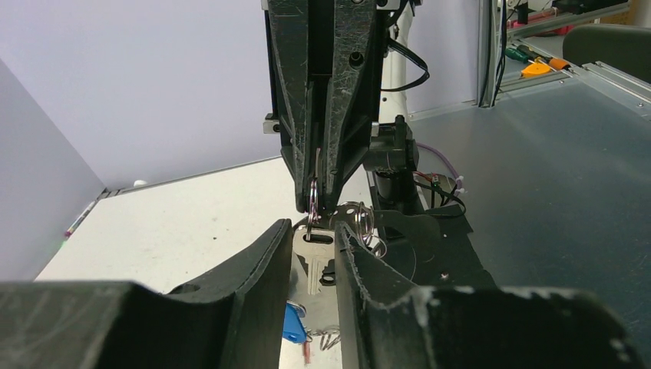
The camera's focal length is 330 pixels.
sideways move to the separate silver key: right: 0.1cm
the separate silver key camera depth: 16.3cm
